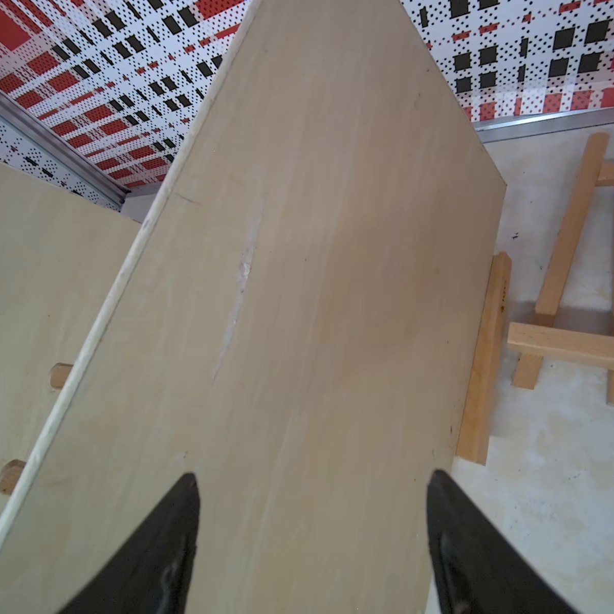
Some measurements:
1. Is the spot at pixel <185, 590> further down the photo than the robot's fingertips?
yes
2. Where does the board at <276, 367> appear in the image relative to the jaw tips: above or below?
above
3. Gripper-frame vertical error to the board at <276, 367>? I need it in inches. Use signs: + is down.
1.0
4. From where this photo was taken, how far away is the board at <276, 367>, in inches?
7.3
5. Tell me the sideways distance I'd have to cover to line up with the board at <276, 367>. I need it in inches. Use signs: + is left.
0.7
